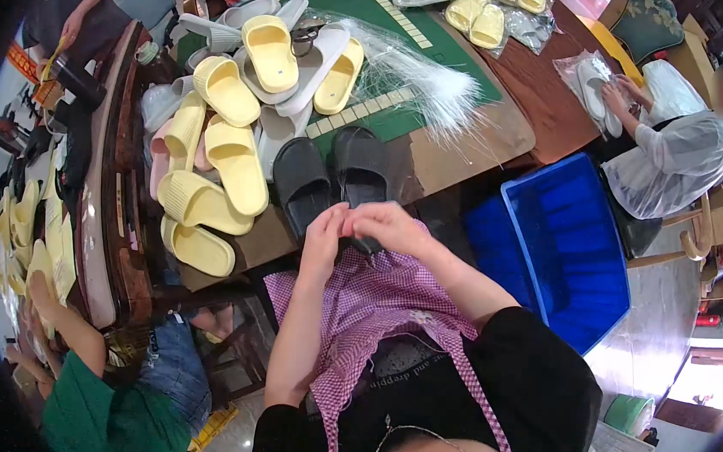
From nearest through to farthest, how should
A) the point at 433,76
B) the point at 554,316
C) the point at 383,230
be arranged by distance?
the point at 383,230 < the point at 433,76 < the point at 554,316

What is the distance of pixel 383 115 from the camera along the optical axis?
0.56 m

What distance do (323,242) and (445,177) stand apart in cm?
31.7

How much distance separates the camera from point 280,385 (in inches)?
13.04

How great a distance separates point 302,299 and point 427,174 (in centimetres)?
36.7

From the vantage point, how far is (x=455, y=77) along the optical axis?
21.85 inches

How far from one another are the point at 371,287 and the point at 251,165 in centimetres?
36.1

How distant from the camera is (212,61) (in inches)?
18.17

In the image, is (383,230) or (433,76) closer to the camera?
(383,230)

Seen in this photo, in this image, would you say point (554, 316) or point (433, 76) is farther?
point (554, 316)

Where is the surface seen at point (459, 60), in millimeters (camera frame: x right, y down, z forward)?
(273, -466, 596)

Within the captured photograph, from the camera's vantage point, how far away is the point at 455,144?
55.3cm

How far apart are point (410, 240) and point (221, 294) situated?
1.00 m

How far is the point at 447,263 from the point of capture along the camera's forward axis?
0.37 metres

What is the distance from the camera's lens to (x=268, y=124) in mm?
559

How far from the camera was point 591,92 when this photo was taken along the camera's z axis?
0.57 meters

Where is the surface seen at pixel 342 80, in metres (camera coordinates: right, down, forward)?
(-0.050, -0.345, 0.560)

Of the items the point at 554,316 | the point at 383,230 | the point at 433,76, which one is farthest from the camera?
the point at 554,316

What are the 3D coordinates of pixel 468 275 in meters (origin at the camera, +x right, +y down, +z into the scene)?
(0.159, 0.076, 0.366)

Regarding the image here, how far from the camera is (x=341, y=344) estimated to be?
434 mm

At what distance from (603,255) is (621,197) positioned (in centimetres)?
24.2

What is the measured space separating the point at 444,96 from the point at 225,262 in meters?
0.63
